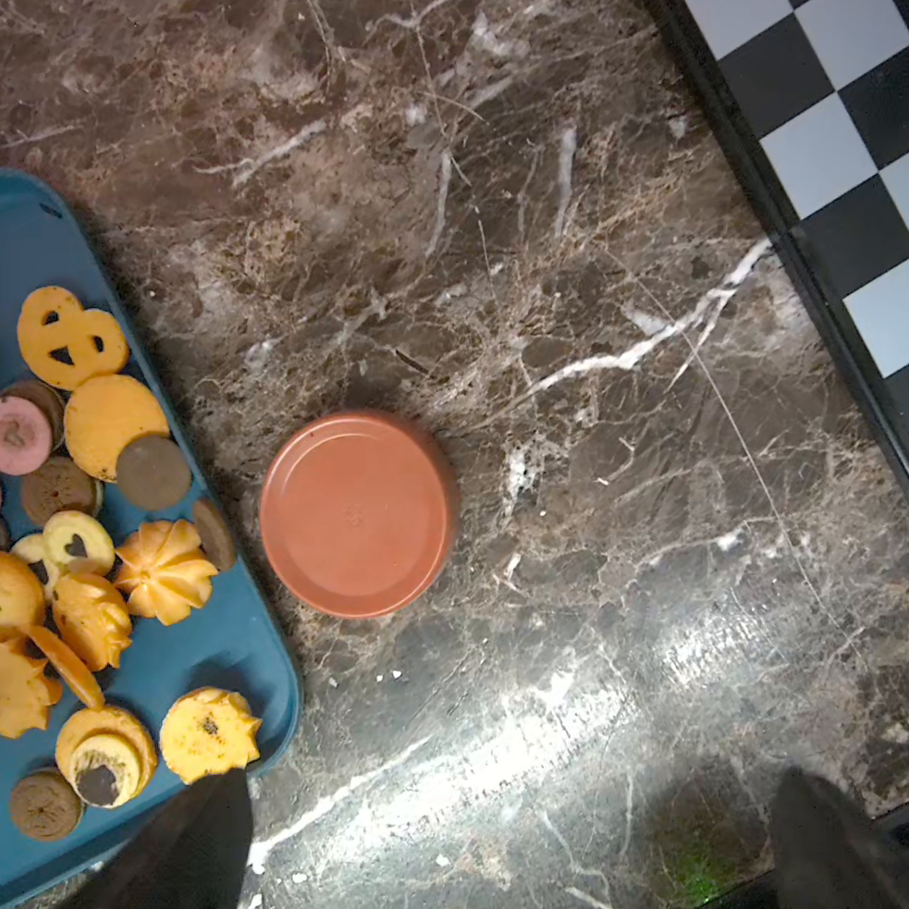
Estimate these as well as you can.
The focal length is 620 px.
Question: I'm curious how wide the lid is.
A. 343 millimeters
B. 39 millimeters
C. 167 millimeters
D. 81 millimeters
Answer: D

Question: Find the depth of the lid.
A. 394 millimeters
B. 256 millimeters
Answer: B

